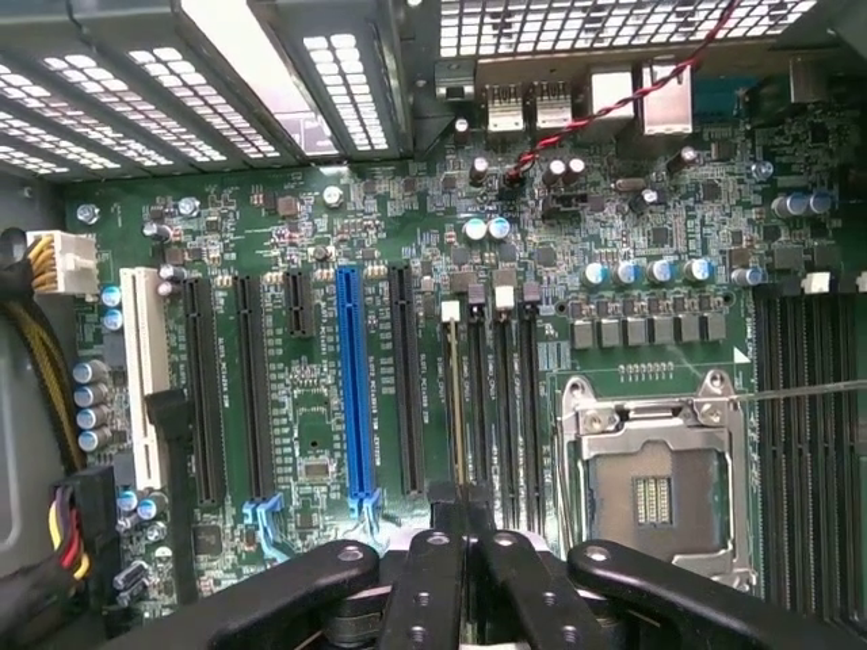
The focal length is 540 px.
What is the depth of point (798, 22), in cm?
16.6
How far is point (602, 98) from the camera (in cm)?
18.5
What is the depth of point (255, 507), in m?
0.208
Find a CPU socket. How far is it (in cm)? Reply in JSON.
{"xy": [650, 494], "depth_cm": 21.5}
